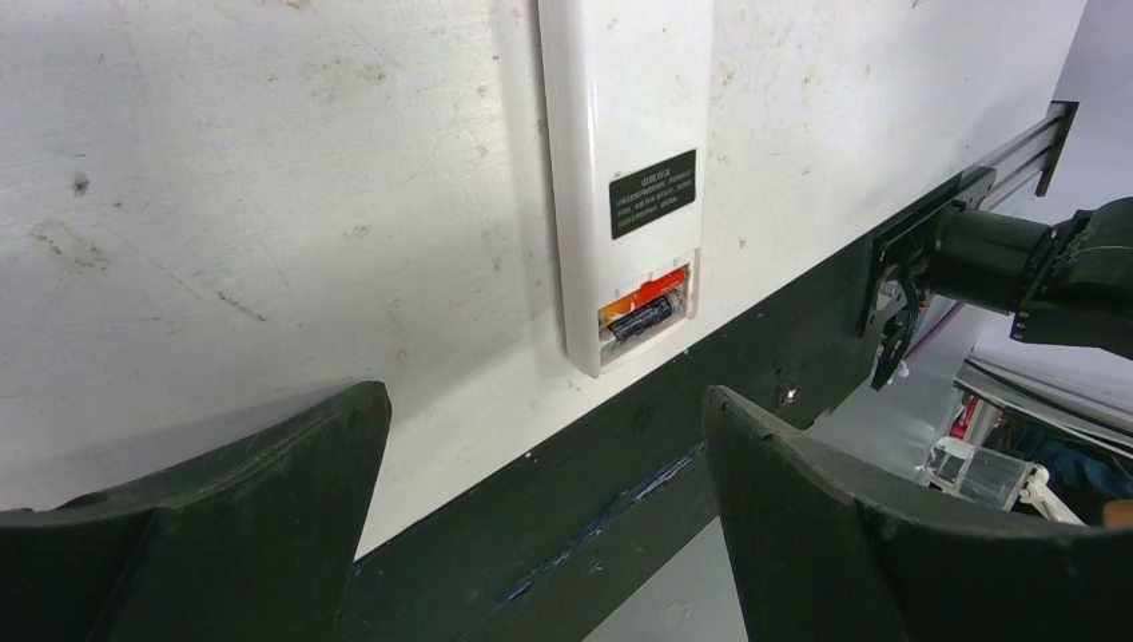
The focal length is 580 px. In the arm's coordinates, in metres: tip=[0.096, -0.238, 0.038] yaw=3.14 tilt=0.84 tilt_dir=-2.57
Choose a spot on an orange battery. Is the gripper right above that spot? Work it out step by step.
Orange battery: pixel (655, 288)
Where the gripper would land: (475, 351)
Gap right in the picture ≈ 0.063 m
Gap up in the picture ≈ 0.007 m
Picture right, in the arm's axes = (cos(yaw), sin(yaw)) = (cos(3.14), sin(3.14)) = (-1.000, 0.002)
Picture up, in the arm's axes = (-sin(yaw), cos(yaw)) = (-0.002, -1.000)
Move = gap right · picture right + gap up · picture up = 0.063 · (-1.000, 0.002) + 0.007 · (-0.002, -1.000) = (-0.063, -0.007) m
New position = tip + move = (0.096, -0.238) + (-0.063, -0.007) = (0.033, -0.245) m
Length of the move = √((-0.063)² + (-0.007)²) = 0.063 m
Lined up (within 0.02 m)? 0.063 ≥ 0.02, so no
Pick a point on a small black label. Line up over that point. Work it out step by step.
Small black label: pixel (655, 190)
Where the gripper would land: (475, 351)
Gap right in the picture ≈ 0.054 m
Gap up in the picture ≈ 0.042 m
Picture right, in the arm's axes = (cos(yaw), sin(yaw)) = (cos(3.14), sin(3.14)) = (-1.000, 0.002)
Picture up, in the arm's axes = (-sin(yaw), cos(yaw)) = (-0.002, -1.000)
Move = gap right · picture right + gap up · picture up = 0.054 · (-1.000, 0.002) + 0.042 · (-0.002, -1.000) = (-0.054, -0.042) m
New position = tip + move = (0.096, -0.238) + (-0.054, -0.042) = (0.042, -0.280) m
Length of the move = √((-0.054)² + (-0.042)²) = 0.068 m
Lined up before moving (within 0.02 m)? 0.068 ≥ 0.02, so no
